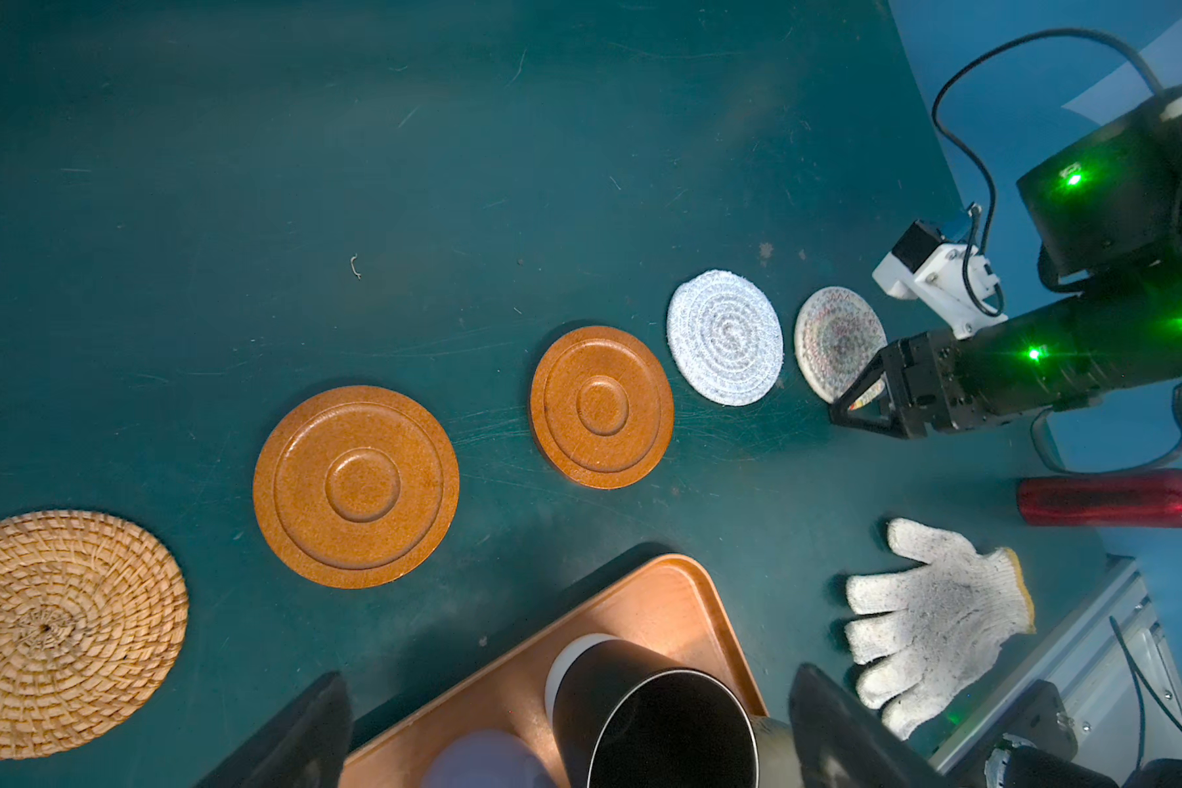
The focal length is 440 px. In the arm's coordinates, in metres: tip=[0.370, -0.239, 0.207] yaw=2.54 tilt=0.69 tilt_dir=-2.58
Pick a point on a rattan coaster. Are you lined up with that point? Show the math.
Rattan coaster: pixel (57, 634)
Going straight down, the gripper lands at: (465, 569)
Error right in the picture ≈ -0.192 m
Error up in the picture ≈ -0.017 m
Picture right, in the arm's axes = (cos(yaw), sin(yaw)) = (cos(2.54), sin(2.54)) = (-0.824, 0.566)
Picture up, in the arm's axes = (-sin(yaw), cos(yaw)) = (-0.566, -0.824)
Move = error right * picture right + error up * picture up = -0.192 * (-0.824, 0.566) + (-0.017) * (-0.566, -0.824) = (0.168, -0.095) m
Goal = tip + move = (0.370, -0.239) + (0.168, -0.095) = (0.538, -0.334) m
Length of the move = sqrt(0.168^2 + (-0.095)^2) = 0.193 m
Lined up (within 0.02 m)? 0.193 >= 0.02, so no
